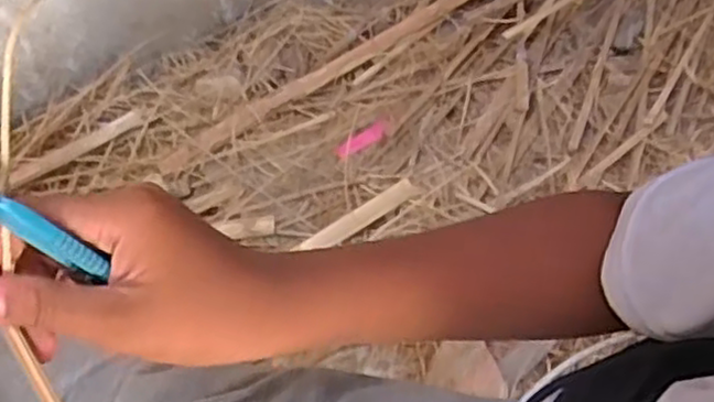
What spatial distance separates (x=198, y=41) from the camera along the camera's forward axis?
1.19 metres

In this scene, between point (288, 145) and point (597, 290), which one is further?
point (288, 145)

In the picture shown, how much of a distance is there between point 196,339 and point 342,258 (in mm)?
83

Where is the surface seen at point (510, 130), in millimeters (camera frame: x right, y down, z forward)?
(210, -96, 1067)

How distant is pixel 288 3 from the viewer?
48.12 inches

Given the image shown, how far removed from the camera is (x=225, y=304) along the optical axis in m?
0.34

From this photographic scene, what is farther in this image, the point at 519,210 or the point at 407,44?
the point at 407,44

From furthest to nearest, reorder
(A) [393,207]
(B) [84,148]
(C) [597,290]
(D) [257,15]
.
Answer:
(D) [257,15]
(B) [84,148]
(A) [393,207]
(C) [597,290]

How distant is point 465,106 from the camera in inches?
42.69

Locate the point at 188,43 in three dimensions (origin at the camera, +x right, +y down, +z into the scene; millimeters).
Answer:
(-253, -237, 1188)

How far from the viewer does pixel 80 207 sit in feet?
1.10

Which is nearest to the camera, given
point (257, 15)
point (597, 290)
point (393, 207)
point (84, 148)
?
point (597, 290)

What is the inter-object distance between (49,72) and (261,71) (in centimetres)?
29.0

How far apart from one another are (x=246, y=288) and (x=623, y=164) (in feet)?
2.50

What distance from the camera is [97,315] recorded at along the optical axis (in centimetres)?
33.4

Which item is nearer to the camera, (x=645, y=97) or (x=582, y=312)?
(x=582, y=312)

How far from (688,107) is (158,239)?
89.2 cm

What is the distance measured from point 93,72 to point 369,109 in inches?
15.72

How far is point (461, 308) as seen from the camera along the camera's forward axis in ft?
1.35

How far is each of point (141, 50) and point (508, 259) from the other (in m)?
0.87

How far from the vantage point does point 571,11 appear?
117.6 cm

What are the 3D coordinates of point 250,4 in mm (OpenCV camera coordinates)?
(-162, -299, 1204)

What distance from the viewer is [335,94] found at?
112.6 cm
